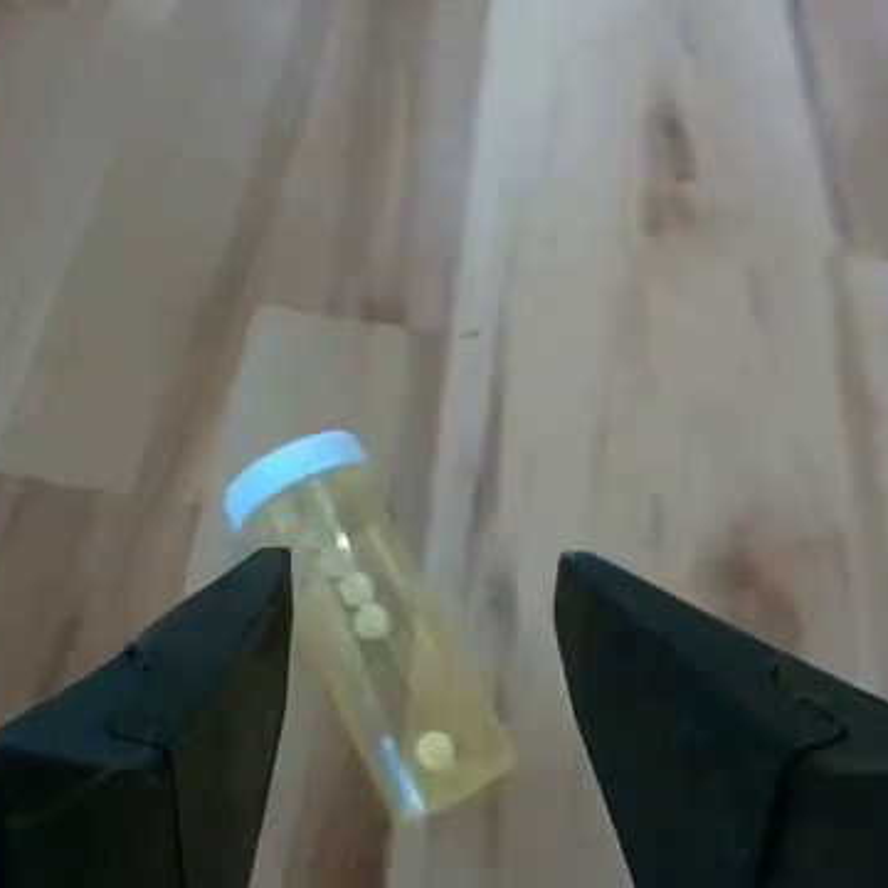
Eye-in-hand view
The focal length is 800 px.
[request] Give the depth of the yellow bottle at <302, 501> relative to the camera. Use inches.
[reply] Seen from the camera, the yellow bottle at <302, 501> lies at a depth of 5in.
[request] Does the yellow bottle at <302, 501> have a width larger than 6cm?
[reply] No
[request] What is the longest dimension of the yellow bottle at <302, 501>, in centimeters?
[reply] The overall length of the yellow bottle at <302, 501> works out to 6cm.
